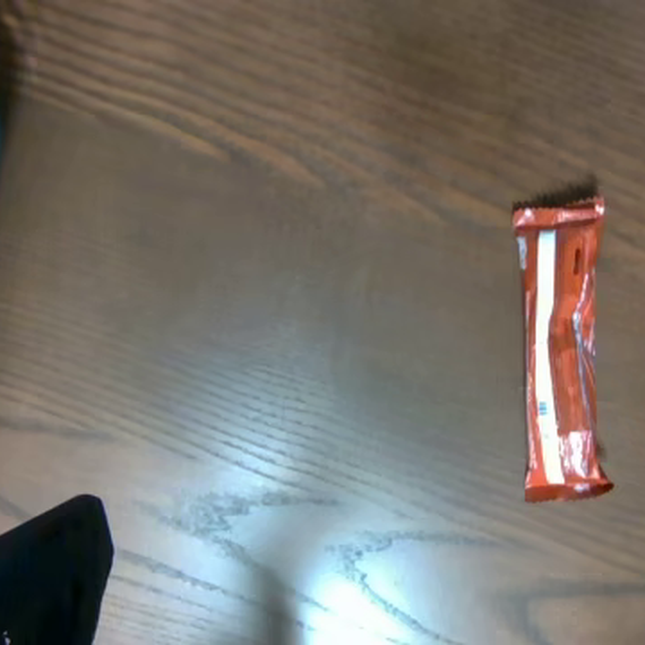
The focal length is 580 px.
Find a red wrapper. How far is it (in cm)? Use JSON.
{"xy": [558, 232], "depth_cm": 34.2}
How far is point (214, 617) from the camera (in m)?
0.37
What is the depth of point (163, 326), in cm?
35.3
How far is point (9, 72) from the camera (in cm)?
33.8
